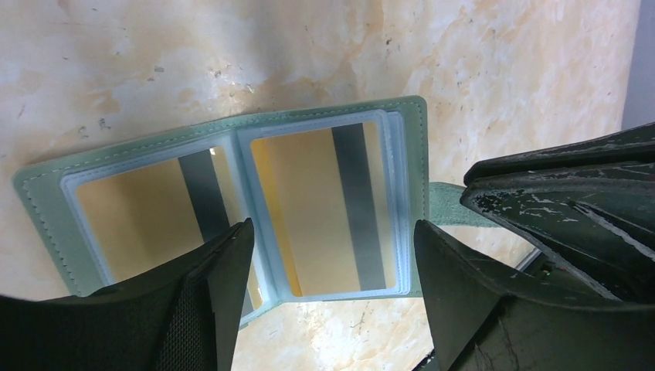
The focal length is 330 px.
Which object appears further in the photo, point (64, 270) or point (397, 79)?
point (397, 79)

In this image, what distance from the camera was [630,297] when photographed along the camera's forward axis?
0.121 meters

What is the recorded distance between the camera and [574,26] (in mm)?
315

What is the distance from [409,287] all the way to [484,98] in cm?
16.6

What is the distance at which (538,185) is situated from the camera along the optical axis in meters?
0.112

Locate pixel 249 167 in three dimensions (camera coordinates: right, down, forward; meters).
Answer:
(-0.036, -0.008, 0.146)

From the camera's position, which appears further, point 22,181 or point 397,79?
point 397,79

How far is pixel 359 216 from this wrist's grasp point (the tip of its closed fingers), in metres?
0.013

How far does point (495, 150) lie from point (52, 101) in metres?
0.289

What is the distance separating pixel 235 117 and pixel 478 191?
105 mm

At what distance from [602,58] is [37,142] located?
19.58 inches

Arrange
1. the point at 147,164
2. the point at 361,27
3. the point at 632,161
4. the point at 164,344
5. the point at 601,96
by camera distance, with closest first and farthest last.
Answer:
1. the point at 164,344
2. the point at 632,161
3. the point at 147,164
4. the point at 361,27
5. the point at 601,96

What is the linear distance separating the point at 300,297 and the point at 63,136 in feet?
0.401

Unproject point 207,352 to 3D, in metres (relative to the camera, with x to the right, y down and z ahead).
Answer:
(-0.036, 0.048, 0.095)

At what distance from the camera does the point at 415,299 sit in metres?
0.265

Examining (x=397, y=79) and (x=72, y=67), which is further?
(x=397, y=79)

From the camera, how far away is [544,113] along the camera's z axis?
0.320 metres

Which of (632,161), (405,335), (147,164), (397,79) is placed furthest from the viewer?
(405,335)

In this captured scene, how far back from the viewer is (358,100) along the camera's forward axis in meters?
0.185

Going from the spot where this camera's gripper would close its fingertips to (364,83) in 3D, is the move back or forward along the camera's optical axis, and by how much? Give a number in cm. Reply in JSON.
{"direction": "forward", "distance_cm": 3.5}

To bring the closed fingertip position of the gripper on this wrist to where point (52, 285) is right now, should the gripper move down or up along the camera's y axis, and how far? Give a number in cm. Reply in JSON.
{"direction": "down", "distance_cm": 1.8}

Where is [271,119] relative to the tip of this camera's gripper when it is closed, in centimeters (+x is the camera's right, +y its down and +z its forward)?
(-2.8, -4.9, 0.1)

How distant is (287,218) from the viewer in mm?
154

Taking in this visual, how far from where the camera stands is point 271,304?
17.7 cm

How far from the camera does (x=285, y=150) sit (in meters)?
0.141

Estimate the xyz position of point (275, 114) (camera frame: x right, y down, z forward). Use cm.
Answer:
(-2.7, -3.4, 15.7)

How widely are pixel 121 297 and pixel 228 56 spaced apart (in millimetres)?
108
